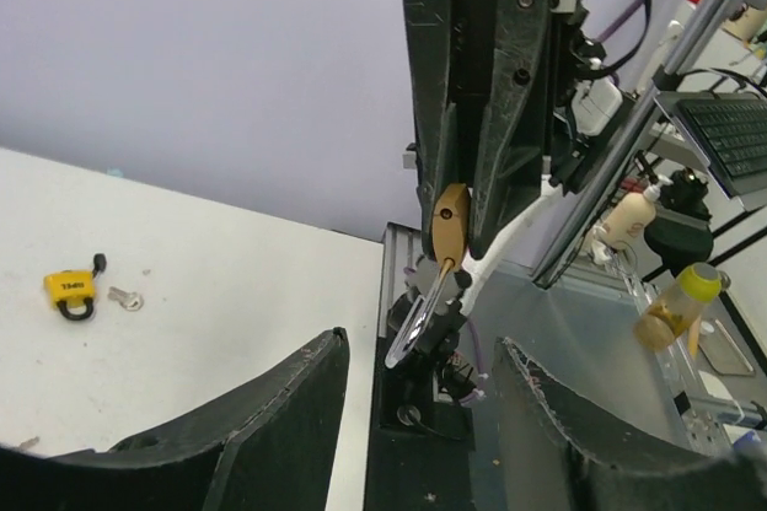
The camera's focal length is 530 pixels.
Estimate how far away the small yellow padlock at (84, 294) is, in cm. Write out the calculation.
Real size ≈ 5.6 cm
Opposite edges: (74, 270), (92, 313)
Size in the image = sqrt((92 - 74)^2 + (313 - 270)^2) = 47 px
Distance = focal length * real size / size in the image = 530 * 5.6 / 47 = 63.1 cm
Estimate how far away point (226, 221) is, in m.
0.821
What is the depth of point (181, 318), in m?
0.671
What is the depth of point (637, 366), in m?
0.917
